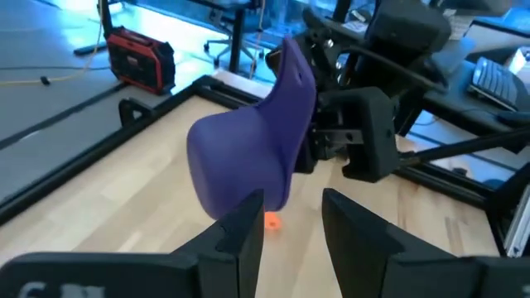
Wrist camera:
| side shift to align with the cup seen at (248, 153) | 2.2 cm left. |
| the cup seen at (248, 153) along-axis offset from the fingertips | 5.0 cm. |
